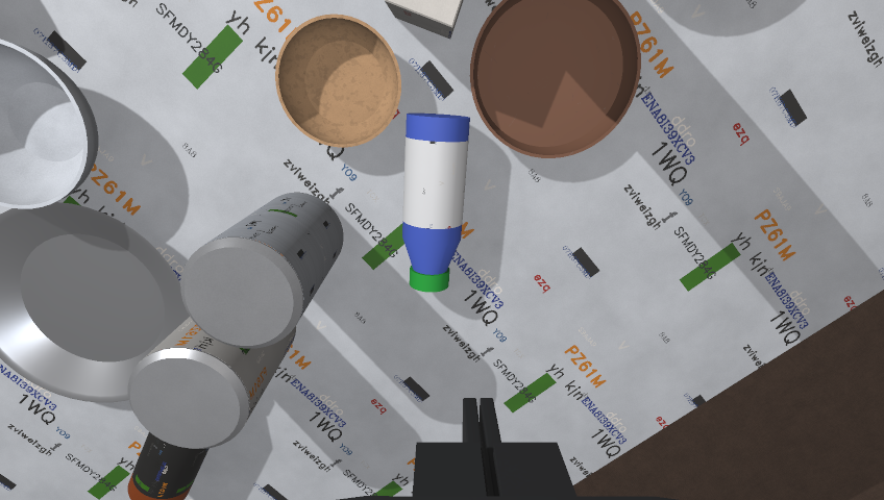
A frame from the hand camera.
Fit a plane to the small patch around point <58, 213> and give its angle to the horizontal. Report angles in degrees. 30°
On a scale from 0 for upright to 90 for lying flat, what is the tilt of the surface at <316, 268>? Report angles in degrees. 0°
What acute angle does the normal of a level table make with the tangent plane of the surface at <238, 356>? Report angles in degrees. 0°
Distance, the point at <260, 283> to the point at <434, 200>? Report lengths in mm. 124 millimeters
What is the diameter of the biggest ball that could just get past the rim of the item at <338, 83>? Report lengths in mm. 78 millimeters
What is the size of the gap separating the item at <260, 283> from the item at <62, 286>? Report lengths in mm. 64 millimeters
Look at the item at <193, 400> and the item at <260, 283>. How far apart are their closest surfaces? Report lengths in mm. 20 millimeters
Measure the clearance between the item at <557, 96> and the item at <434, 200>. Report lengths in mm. 6 millimeters
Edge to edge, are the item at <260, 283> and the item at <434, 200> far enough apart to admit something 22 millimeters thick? yes
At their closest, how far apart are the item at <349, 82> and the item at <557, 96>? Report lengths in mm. 45 millimeters
